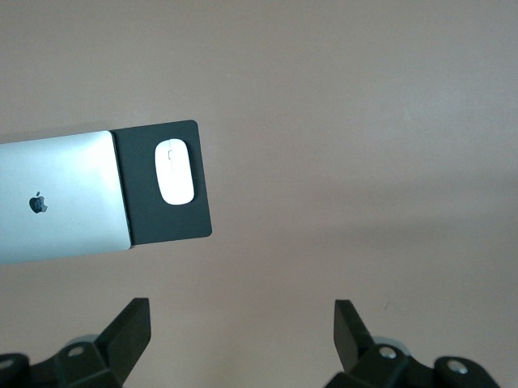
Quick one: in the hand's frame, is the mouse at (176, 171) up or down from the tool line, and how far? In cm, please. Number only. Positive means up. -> 7.3
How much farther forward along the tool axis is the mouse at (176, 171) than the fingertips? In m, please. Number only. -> 0.384
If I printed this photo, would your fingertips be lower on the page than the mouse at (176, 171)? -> yes
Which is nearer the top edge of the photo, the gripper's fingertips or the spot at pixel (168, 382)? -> the gripper's fingertips
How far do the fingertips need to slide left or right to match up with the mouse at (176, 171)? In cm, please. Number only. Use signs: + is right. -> -13.8
